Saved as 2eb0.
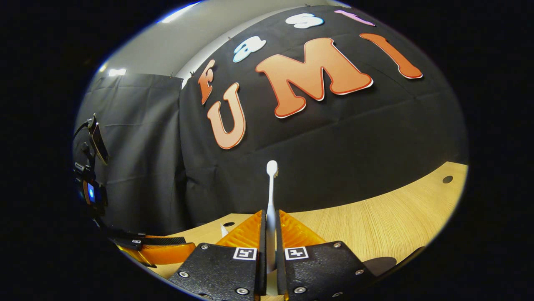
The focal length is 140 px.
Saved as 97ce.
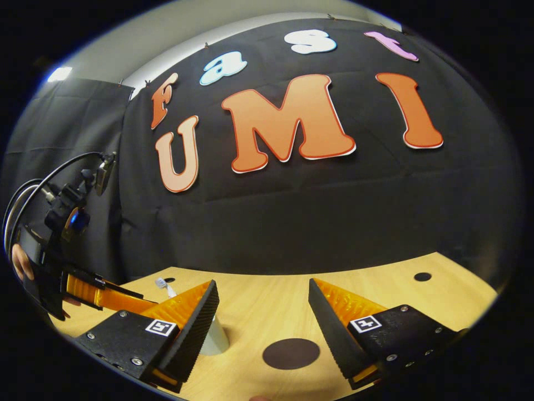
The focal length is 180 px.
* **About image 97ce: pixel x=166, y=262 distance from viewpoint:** 30.0 inches
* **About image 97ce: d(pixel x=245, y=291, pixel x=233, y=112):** 24.8 inches
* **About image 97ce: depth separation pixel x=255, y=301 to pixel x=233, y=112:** 5.6 inches
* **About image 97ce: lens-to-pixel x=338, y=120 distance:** 16.3 inches
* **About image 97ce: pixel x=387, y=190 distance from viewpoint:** 15.8 inches
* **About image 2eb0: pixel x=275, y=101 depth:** 18.2 inches
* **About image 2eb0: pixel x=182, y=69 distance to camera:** 46.9 inches
